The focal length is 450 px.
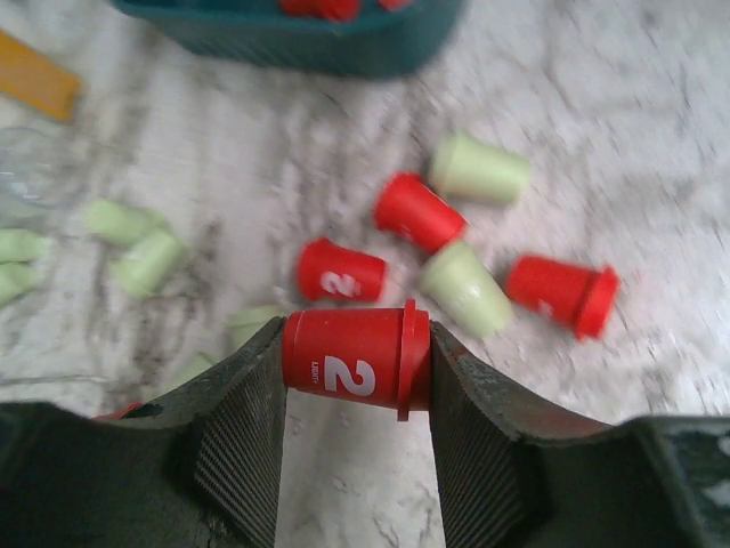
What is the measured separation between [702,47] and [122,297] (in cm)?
37.7

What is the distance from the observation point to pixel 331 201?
10.79 inches

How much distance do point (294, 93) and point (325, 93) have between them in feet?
0.08

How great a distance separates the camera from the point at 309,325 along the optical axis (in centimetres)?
13.5

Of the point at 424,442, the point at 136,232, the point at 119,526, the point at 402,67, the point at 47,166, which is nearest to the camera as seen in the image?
the point at 119,526

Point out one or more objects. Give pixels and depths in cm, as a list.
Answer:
- red capsule (354,371): 12.7 cm

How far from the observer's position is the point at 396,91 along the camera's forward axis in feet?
0.89

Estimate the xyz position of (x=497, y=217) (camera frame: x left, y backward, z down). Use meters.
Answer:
(-0.071, -0.237, -0.031)

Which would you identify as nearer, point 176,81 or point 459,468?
point 459,468

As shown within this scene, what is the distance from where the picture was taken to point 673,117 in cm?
21.7

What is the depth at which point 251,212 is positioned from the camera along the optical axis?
293 millimetres

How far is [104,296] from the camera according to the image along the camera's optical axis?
32.6 centimetres

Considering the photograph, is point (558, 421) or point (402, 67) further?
point (402, 67)

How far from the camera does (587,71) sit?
0.770ft

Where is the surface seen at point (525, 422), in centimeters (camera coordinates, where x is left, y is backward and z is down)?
(-2.5, -6.8, 2.2)

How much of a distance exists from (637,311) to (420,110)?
159 mm

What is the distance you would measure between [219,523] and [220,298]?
22.7 cm

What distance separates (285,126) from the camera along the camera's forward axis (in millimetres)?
296
